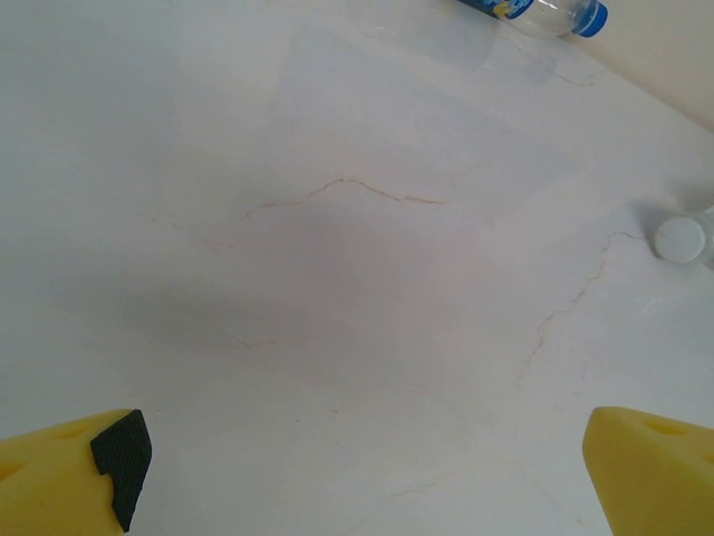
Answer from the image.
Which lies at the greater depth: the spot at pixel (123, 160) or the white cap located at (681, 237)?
white cap located at (681, 237)
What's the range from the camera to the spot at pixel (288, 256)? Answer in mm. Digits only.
221
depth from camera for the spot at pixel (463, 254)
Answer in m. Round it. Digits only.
0.27
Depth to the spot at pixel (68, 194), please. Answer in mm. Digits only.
188
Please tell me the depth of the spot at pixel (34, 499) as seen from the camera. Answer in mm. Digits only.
64
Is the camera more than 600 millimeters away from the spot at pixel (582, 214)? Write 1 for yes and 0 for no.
0
